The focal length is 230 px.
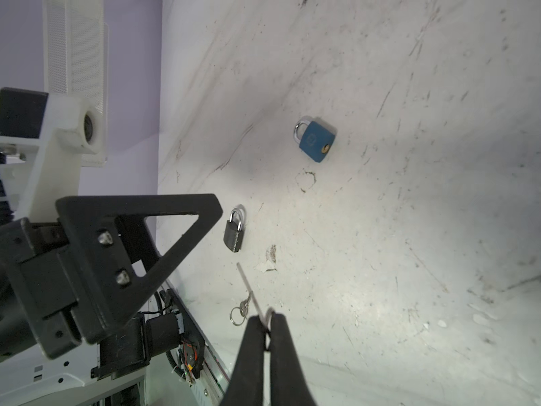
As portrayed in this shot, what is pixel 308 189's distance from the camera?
211mm

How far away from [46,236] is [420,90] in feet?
0.728

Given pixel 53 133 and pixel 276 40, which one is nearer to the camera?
pixel 53 133

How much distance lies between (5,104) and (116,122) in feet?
1.776

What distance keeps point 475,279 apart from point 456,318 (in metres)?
0.024

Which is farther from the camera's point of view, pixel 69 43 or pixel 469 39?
pixel 69 43

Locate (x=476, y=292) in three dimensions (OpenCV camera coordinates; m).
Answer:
(0.109, 0.044, 0.124)

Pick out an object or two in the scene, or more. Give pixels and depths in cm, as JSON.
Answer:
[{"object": "key", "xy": [245, 305], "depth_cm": 29.0}]

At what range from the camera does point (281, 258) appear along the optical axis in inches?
9.45

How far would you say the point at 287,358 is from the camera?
0.071m

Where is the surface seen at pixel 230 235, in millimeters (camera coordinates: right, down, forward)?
(-54, 40, 298)

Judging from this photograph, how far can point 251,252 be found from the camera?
0.282m

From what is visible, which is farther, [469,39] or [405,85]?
[405,85]

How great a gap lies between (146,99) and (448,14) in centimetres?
68.7

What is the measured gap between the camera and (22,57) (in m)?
0.454

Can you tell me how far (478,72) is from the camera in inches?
4.76

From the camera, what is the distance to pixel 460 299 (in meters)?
0.129

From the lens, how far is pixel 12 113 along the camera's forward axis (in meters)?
0.131
